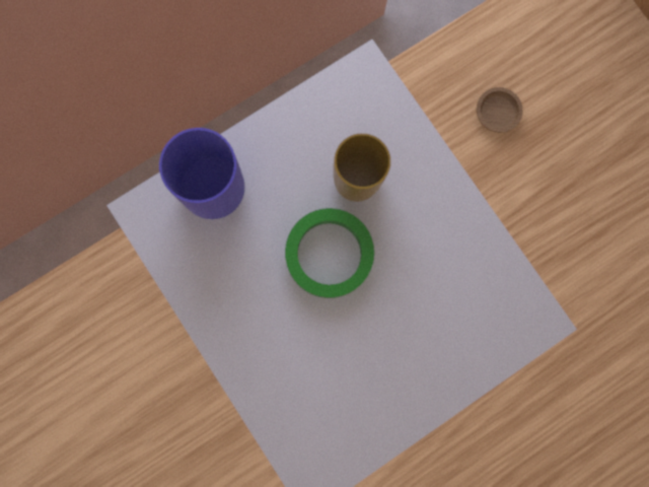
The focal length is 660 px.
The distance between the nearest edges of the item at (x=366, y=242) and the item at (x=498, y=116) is 19.7 centimeters.
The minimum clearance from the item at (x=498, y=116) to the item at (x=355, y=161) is 14.0 centimeters.
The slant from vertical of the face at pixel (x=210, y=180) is 90°.
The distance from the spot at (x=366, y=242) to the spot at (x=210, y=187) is 20.3 centimeters.
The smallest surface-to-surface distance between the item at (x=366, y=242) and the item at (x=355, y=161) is 1.7 centimeters.
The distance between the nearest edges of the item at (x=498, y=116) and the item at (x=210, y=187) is 30.0 centimeters.
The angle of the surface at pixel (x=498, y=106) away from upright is 90°.
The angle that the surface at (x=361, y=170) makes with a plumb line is 90°.
